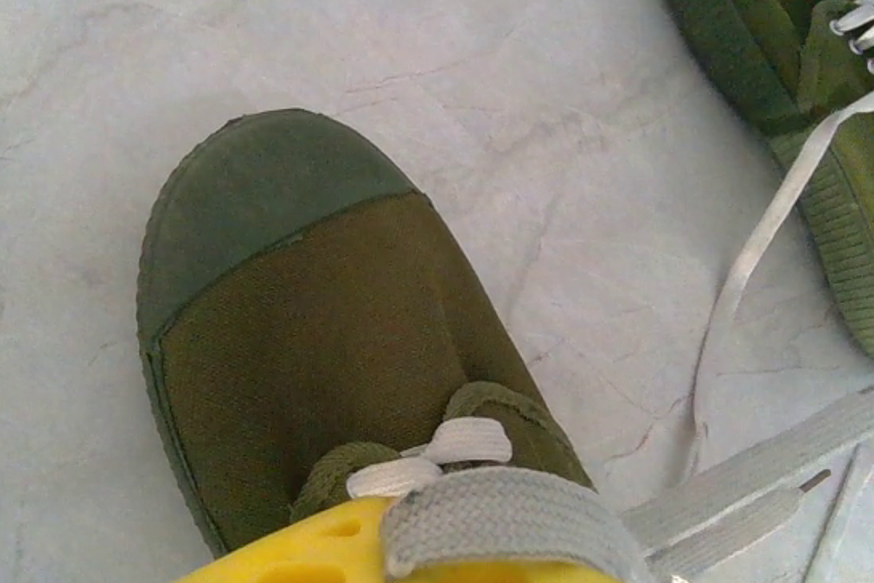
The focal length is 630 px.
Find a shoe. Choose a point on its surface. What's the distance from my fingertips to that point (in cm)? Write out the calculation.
Where the fingertips would meet: at (391, 533), depth ≈ 9.3 cm
Shoe: at (319, 321), depth ≈ 15.7 cm
Ahead = object depth - fingertip depth = 15.7 - 9.3 = 6.4 cm
Right of the fingertips ≈ -1.7 cm
Down from the fingertips ≈ -2.9 cm
Distance = √(ahead² + right² + down²) = √(6.4² + (-1.7)² + (-2.9)²) = 7.2 cm
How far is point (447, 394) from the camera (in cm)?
15.5
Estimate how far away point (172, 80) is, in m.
0.203
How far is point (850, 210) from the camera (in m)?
0.277
